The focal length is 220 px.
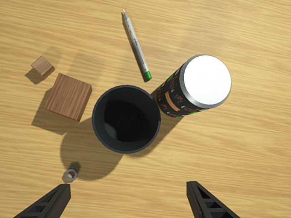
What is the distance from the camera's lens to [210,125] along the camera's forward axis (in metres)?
0.38

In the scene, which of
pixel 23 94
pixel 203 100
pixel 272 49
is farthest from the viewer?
pixel 272 49

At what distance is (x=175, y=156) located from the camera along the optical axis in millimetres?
364

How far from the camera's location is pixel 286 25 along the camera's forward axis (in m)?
0.44

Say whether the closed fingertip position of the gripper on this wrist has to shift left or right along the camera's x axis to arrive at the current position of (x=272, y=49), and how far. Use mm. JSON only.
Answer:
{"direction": "right", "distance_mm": 253}

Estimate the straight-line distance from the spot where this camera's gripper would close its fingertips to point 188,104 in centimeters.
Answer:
15.4

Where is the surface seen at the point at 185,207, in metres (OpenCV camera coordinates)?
(0.064, 0.157, 0.356)

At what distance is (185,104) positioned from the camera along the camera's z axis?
0.27m

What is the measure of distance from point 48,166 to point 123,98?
148mm

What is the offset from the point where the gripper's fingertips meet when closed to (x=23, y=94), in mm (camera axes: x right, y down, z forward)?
(-172, -71, 197)

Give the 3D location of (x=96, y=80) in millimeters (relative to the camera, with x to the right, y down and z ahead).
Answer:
(-77, -45, 356)

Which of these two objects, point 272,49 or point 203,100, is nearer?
point 203,100

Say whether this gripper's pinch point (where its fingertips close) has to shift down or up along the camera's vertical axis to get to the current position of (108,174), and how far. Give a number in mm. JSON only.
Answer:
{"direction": "down", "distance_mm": 51}

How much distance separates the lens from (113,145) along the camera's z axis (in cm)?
29.2

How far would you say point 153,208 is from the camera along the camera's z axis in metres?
0.35

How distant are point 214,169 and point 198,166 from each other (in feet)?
0.10

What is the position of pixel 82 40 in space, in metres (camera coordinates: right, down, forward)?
(-0.103, -0.111, 0.361)

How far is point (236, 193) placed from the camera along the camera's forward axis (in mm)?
376

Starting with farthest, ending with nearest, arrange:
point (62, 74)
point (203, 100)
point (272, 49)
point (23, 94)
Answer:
point (272, 49), point (23, 94), point (62, 74), point (203, 100)

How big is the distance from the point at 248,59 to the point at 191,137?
18.5 cm

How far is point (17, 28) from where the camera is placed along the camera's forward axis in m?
0.34

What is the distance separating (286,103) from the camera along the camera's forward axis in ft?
1.37

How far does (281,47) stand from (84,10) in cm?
37.2

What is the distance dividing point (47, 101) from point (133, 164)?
0.16 meters

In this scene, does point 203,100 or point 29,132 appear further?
point 29,132

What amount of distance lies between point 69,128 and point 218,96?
0.720 ft

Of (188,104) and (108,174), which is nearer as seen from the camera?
(188,104)
